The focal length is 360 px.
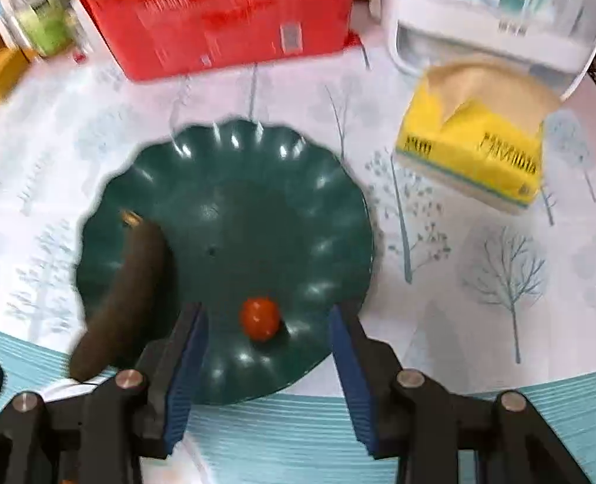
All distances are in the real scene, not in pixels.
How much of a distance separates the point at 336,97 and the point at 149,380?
1.130ft

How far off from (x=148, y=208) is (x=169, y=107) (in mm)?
138

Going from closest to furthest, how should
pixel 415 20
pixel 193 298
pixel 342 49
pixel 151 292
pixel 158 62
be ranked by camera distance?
1. pixel 151 292
2. pixel 193 298
3. pixel 415 20
4. pixel 158 62
5. pixel 342 49

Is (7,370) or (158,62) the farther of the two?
(158,62)

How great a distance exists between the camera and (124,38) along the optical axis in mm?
305

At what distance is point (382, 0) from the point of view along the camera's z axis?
36.1cm

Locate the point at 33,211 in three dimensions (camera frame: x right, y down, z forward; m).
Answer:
(-0.286, -0.028, 0.312)

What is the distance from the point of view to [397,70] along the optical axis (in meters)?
0.37

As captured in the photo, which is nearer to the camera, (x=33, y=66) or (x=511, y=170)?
(x=511, y=170)

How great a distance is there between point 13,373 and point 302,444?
266mm

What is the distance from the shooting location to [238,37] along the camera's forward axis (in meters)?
0.34

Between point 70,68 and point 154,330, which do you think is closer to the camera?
point 154,330

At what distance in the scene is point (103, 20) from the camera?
277 millimetres

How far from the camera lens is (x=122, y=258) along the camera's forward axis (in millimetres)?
278

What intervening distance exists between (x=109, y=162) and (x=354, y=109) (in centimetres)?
26.2

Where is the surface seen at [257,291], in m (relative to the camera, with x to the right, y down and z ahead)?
(-0.030, 0.037, 0.266)

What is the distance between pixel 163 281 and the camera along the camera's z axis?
27.1 cm

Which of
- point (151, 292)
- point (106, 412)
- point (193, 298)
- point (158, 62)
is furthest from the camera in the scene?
point (158, 62)

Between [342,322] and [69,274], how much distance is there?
28.1 centimetres

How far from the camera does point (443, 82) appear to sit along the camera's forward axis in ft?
0.84

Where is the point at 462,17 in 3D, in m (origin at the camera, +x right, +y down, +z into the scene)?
(0.161, -0.206, 0.265)

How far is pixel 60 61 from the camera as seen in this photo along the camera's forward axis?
0.43 metres

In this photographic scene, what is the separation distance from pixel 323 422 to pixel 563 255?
0.849 feet
